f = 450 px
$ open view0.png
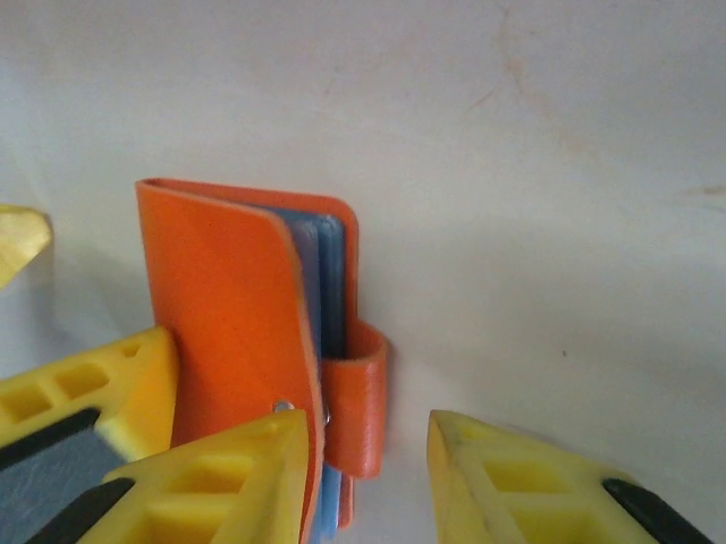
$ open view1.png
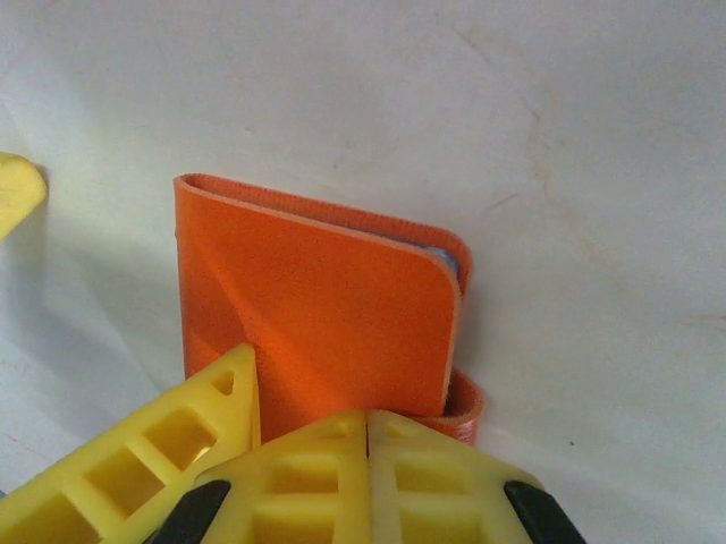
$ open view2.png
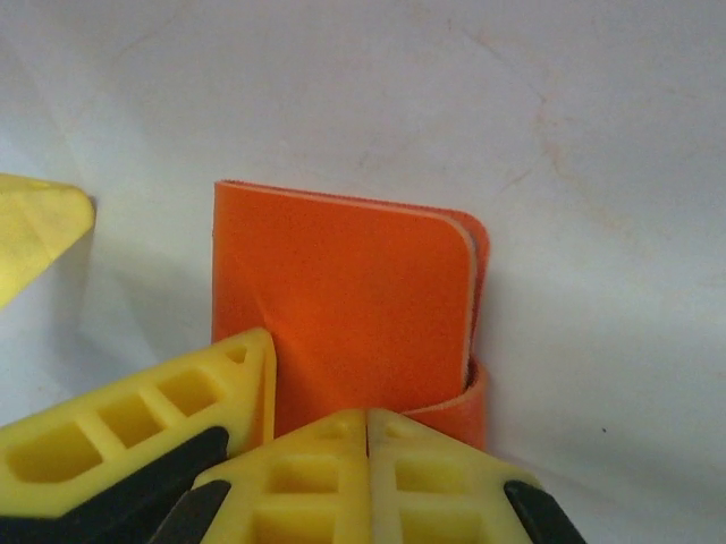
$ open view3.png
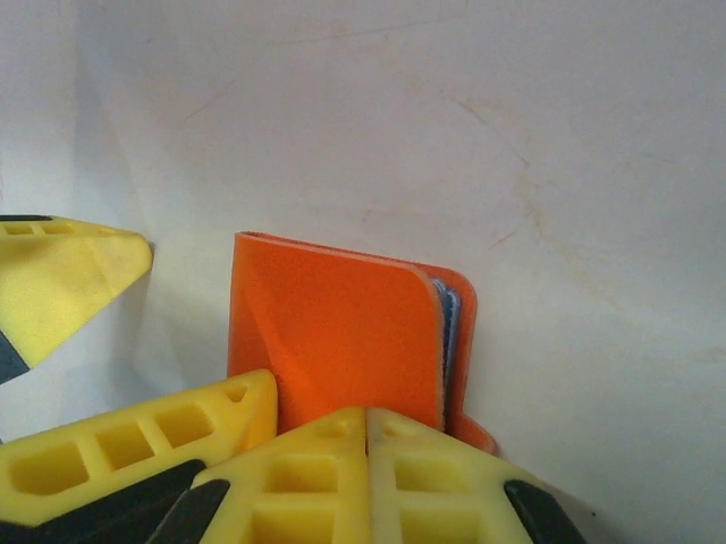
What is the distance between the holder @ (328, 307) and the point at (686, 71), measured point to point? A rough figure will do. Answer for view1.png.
Close to 7cm.
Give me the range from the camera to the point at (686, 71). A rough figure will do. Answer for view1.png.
Depth: 7cm.
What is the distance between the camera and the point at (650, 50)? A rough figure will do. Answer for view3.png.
The depth is 7cm.
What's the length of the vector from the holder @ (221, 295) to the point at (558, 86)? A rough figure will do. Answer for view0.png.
My estimate is 9cm.
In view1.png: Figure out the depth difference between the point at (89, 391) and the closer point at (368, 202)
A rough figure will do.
The point at (89, 391) is 8cm farther back.
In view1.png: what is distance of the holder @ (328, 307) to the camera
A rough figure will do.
About 9cm from the camera.
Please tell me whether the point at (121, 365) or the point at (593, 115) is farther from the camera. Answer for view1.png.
The point at (121, 365) is farther.
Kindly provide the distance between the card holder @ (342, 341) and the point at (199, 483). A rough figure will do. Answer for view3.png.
My estimate is 5cm.
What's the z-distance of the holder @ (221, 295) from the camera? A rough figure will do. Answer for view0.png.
11cm.
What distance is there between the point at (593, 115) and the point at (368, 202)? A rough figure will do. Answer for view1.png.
Estimated: 4cm.
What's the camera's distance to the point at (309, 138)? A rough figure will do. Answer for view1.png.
Around 10cm.
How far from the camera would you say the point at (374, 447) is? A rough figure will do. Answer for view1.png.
7cm.
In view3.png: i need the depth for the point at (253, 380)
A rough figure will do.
About 11cm from the camera.
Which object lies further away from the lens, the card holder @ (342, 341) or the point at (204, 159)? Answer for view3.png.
The point at (204, 159).
